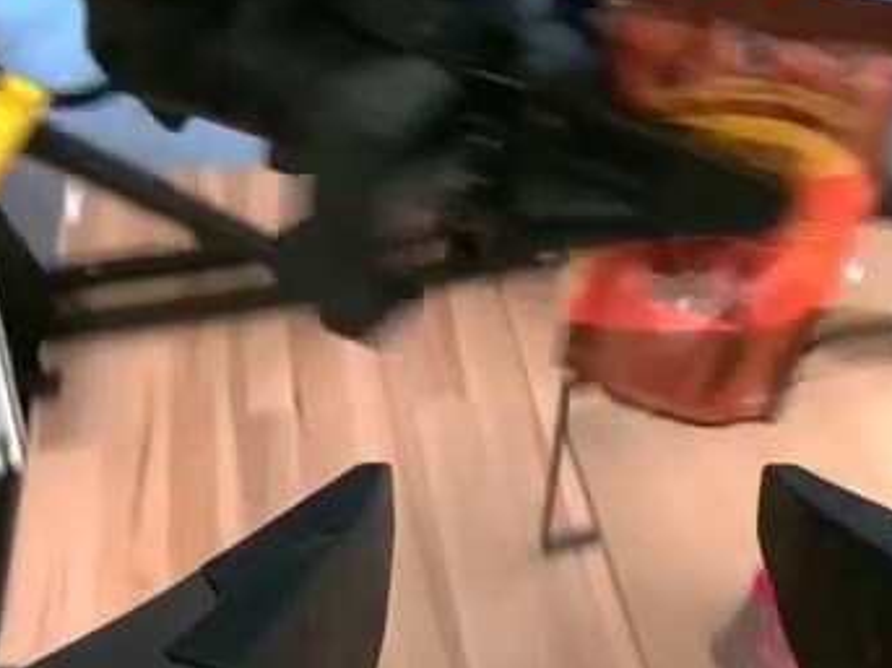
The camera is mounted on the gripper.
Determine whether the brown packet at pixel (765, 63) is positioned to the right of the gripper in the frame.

Yes

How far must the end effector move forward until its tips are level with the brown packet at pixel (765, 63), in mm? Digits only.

130

